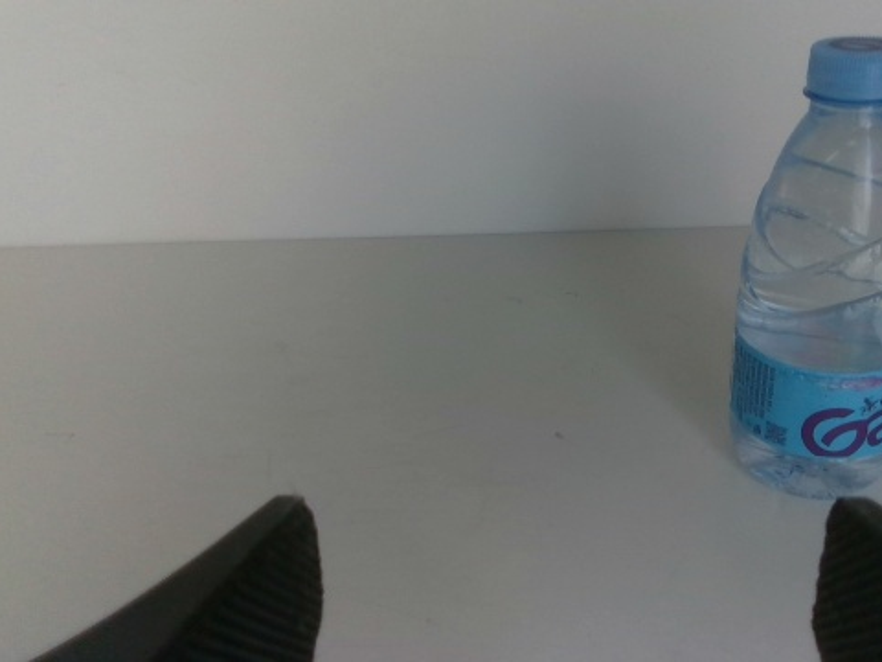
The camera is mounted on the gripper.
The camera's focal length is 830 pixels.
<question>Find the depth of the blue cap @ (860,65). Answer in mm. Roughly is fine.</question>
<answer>256</answer>
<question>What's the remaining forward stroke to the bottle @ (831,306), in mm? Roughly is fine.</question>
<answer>173</answer>
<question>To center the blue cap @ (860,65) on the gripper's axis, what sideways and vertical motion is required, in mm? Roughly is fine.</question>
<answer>right 95, up 58</answer>
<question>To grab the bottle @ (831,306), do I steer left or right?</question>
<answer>right</answer>
